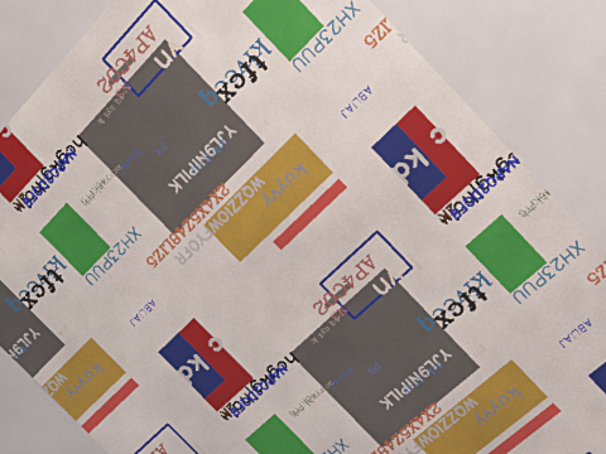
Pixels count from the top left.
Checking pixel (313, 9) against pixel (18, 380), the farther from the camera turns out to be pixel (18, 380).
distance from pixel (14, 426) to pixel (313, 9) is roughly 22.0 centimetres
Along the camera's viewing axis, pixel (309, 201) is 20.9 centimetres out.
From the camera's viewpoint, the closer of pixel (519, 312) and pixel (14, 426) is pixel (519, 312).
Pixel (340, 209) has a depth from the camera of 20.8 centimetres.
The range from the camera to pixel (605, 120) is 19.2 centimetres.
